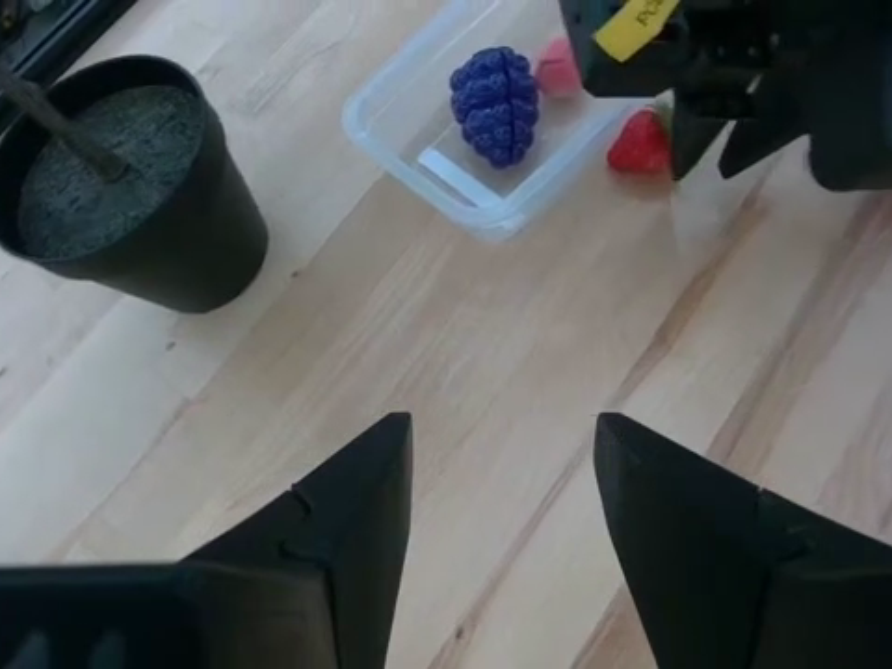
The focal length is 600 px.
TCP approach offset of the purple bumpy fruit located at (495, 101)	24.2 centimetres.
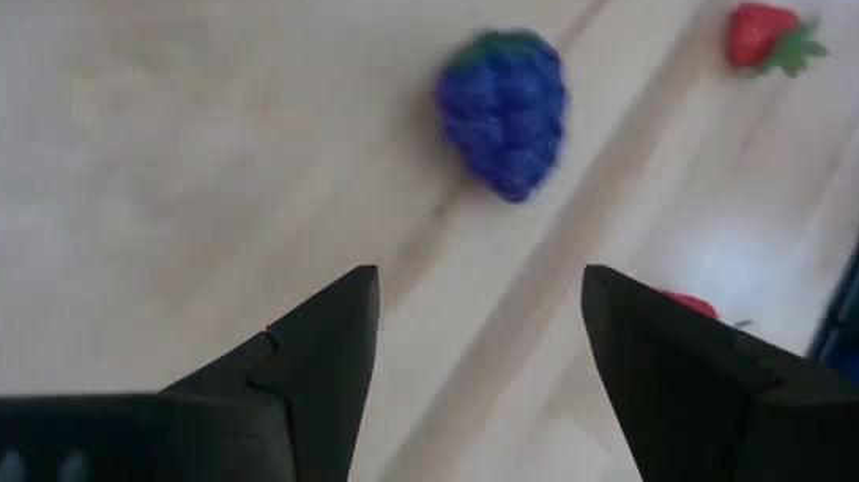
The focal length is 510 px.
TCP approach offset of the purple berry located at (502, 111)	7.1 centimetres.
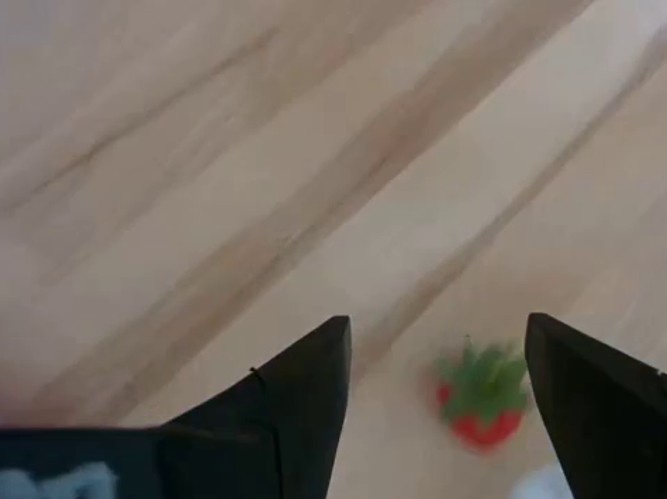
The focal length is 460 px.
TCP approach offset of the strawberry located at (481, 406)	4.1 centimetres.
